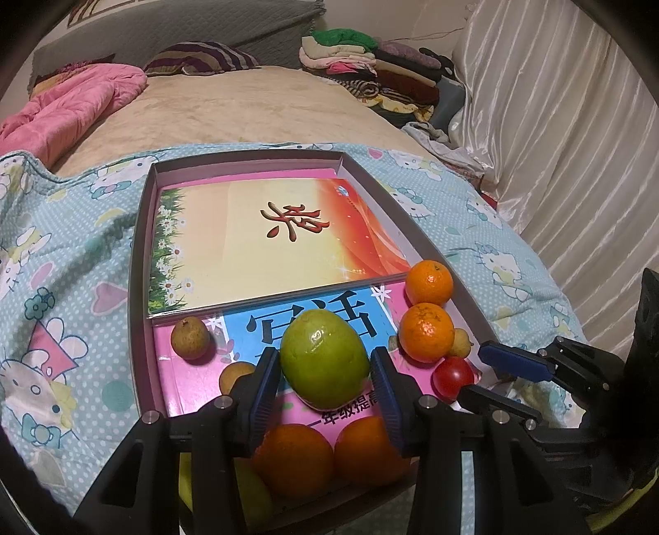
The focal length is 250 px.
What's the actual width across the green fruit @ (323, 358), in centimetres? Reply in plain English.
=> To fit around the green fruit @ (323, 358), the fingers should spread 4.0 centimetres.
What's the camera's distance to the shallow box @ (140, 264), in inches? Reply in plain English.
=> In camera coordinates, the shallow box @ (140, 264) has a depth of 5.4 inches.
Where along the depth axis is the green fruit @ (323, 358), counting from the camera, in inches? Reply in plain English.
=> The distance from the camera to the green fruit @ (323, 358) is 4.2 inches.
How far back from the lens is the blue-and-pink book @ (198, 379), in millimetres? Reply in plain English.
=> The distance between the lens and the blue-and-pink book @ (198, 379) is 125 millimetres.
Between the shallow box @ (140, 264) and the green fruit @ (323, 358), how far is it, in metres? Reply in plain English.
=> In the real scene, the green fruit @ (323, 358) and the shallow box @ (140, 264) are separated by 0.137 metres, point to point.
